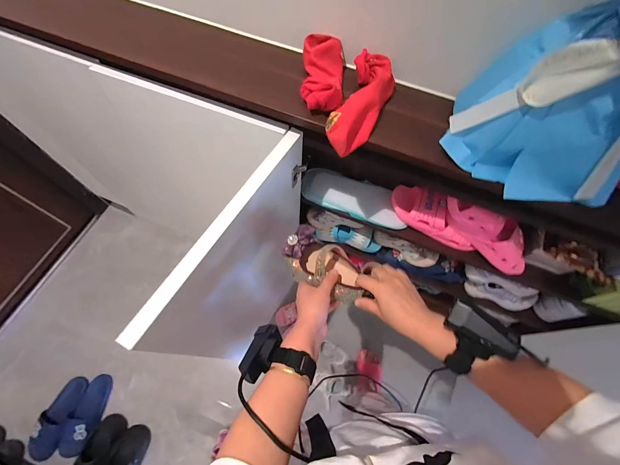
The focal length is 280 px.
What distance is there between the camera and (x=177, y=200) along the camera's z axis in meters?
1.326

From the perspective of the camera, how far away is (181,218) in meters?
1.371

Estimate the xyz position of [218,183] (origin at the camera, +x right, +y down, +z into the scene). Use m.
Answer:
(-0.423, -0.228, 1.293)

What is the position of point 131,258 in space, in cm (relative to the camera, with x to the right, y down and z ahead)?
(-82.8, 12.2, 129.4)

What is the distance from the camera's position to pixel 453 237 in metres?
0.666

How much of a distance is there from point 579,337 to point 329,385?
802 millimetres

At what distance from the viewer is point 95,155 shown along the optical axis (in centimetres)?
109.7

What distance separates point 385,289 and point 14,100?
1.251 m

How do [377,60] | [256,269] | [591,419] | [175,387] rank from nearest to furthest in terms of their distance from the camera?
[591,419], [377,60], [256,269], [175,387]

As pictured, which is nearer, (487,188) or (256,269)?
(487,188)

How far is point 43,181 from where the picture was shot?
1.184 m

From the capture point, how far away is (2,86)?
81.9 cm

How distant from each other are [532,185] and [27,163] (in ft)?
5.276

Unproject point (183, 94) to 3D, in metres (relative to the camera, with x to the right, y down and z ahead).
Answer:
(-0.245, -0.267, 0.537)

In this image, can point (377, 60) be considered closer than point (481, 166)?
No

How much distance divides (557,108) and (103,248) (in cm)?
157.0

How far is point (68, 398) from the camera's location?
41.81 inches

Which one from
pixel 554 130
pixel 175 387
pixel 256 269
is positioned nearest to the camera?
pixel 554 130

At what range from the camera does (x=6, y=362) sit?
1108 millimetres

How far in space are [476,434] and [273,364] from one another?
1.131m

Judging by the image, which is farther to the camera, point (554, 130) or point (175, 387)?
point (175, 387)

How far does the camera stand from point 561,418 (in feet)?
0.902

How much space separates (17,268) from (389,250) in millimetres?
1569
